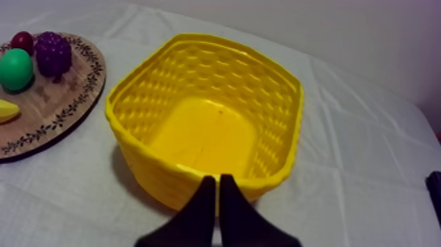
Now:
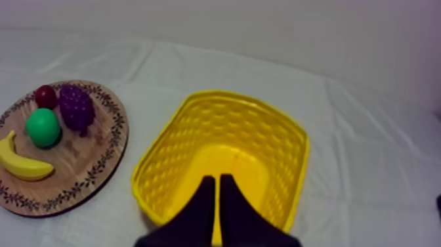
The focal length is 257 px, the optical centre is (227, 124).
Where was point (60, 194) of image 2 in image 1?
[22, 137]
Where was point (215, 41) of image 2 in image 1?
[202, 10]
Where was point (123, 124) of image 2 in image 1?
[100, 71]
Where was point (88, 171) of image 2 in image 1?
[57, 115]
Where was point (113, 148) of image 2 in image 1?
[87, 93]
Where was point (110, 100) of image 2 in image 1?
[89, 50]
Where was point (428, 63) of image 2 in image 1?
[413, 51]
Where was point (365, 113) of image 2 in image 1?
[350, 92]
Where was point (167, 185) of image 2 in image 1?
[144, 129]
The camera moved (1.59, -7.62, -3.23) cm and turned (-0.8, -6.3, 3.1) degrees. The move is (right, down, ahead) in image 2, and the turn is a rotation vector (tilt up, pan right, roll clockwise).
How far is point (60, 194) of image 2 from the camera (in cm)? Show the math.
Same point in image 1: (22, 137)
Lens distortion: too large to triangulate
Depth by eye ≈ 30.5 cm
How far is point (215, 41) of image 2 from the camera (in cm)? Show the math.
Same point in image 1: (202, 10)
Lens distortion: too large to triangulate
Depth by eye ≈ 60.8 cm
